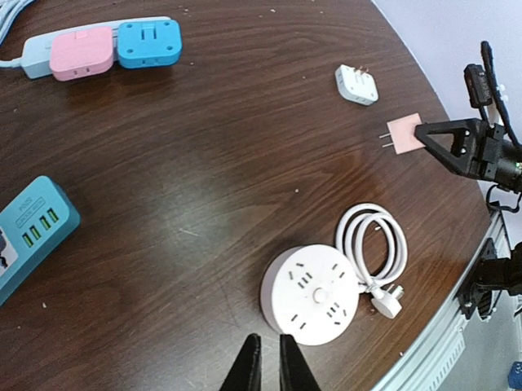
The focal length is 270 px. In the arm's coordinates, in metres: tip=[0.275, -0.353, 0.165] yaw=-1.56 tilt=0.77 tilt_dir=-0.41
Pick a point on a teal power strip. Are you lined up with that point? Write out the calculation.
Teal power strip: at (41, 217)
Spot straight below the gripper: (206, 302)
Gap right in the image ≈ -0.149 m
Gap up in the image ≈ 0.058 m
Image right, in the arm's axes = (cos(yaw), sin(yaw)) = (cos(-1.56), sin(-1.56)) = (0.011, -1.000)
Image up, in the arm's axes = (-sin(yaw), cos(yaw)) = (1.000, 0.011)
Move = gap right × image right + gap up × image up = -0.149 × (0.011, -1.000) + 0.058 × (1.000, 0.011) = (0.056, 0.150) m
New position = tip + move = (0.275, -0.353) + (0.056, 0.150) = (0.331, -0.203) m
Distance to move = √(0.056² + 0.150²) = 0.160 m
Lined up (within 0.02 m)? 0.160 ≥ 0.02, so no
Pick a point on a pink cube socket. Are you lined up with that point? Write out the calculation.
Pink cube socket: at (82, 53)
Spot straight below the gripper: (206, 302)
Gap right in the image ≈ -0.151 m
Gap up in the image ≈ 0.214 m
Image right, in the arm's axes = (cos(yaw), sin(yaw)) = (cos(-1.56), sin(-1.56)) = (0.011, -1.000)
Image up, in the arm's axes = (-sin(yaw), cos(yaw)) = (1.000, 0.011)
Move = gap right × image right + gap up × image up = -0.151 × (0.011, -1.000) + 0.214 × (1.000, 0.011) = (0.212, 0.153) m
New position = tip + move = (0.275, -0.353) + (0.212, 0.153) = (0.487, -0.200) m
Distance to move = √(0.212² + 0.153²) = 0.261 m
Lined up (within 0.02 m)? 0.261 ≥ 0.02, so no
